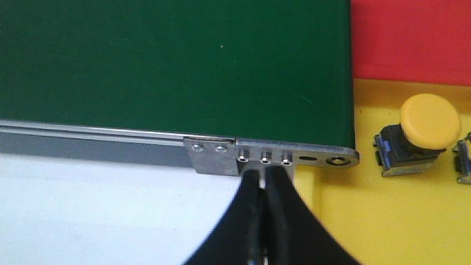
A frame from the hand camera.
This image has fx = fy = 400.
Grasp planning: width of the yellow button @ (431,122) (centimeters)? 3.7 centimeters.
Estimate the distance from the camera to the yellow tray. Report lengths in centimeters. 29.7 centimeters.
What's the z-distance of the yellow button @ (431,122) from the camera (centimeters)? 25.8 centimeters.
